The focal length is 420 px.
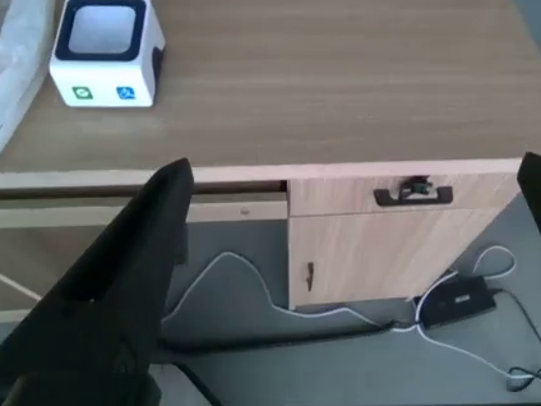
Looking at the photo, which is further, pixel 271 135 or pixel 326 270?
pixel 326 270

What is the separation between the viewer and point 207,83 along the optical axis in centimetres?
51.8

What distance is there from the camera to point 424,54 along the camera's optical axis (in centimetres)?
54.0

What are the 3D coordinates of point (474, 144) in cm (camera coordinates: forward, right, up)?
(46.9, 24.2, 6.9)

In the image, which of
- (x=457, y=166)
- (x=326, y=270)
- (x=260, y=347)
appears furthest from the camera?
(x=260, y=347)

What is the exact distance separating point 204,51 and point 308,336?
81.4 cm

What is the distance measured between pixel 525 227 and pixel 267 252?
836 mm

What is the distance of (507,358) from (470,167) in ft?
2.881

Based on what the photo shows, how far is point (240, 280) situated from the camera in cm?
118.2

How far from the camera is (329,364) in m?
1.093

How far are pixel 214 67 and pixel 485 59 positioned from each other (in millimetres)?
365

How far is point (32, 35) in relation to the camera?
18.78 inches

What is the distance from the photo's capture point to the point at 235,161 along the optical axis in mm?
462

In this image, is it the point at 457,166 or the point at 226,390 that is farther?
the point at 226,390

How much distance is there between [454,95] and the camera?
505 millimetres

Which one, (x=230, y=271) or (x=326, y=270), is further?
(x=230, y=271)

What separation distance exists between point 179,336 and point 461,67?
93.2cm

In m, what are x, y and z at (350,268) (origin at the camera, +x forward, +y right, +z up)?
(0.863, 0.168, -0.137)

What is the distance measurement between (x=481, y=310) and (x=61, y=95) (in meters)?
1.148

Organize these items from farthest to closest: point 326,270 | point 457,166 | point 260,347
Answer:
point 260,347, point 326,270, point 457,166

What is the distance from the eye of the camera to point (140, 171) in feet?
1.524

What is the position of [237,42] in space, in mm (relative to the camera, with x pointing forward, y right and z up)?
(553, -42, 212)

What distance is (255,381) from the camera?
1.081m
